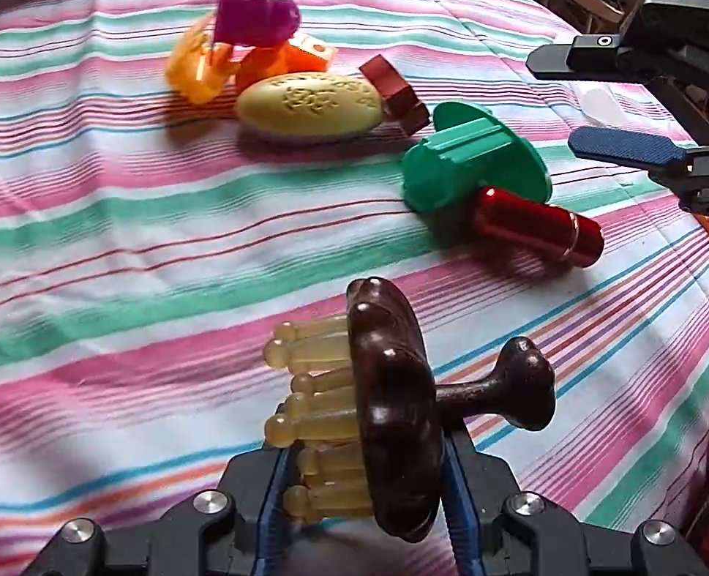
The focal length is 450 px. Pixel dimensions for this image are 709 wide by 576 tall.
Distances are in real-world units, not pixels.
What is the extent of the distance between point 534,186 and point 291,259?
122 mm

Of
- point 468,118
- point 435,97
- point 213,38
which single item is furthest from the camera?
point 435,97

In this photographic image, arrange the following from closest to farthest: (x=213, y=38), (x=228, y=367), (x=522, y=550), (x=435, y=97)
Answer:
(x=522, y=550)
(x=228, y=367)
(x=213, y=38)
(x=435, y=97)

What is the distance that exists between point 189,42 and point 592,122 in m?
0.336

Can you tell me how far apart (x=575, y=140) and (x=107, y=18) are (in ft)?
0.973

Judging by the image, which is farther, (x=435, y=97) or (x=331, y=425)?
(x=435, y=97)

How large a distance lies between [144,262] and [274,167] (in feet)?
0.238

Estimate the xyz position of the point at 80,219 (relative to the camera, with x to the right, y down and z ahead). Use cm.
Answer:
(-10.3, -2.6, 14.6)

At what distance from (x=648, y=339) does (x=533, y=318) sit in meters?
0.081

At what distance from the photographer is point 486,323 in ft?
0.572

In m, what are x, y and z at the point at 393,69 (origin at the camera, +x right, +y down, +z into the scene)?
(0.020, -0.114, 0.216)

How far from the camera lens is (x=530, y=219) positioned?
189 millimetres

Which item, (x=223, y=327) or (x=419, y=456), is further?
(x=223, y=327)

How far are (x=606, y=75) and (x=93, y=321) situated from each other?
20.3 centimetres

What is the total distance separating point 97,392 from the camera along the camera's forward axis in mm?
114

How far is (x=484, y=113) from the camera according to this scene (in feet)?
0.679

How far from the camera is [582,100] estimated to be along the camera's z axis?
1.133ft

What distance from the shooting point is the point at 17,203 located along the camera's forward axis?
14.0 centimetres

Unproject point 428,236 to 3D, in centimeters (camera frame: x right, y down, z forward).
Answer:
(3.2, -2.2, 19.3)

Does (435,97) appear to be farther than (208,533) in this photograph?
Yes

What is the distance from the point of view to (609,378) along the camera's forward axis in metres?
0.177

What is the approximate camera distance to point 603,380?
0.175m

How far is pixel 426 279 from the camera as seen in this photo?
0.590 ft
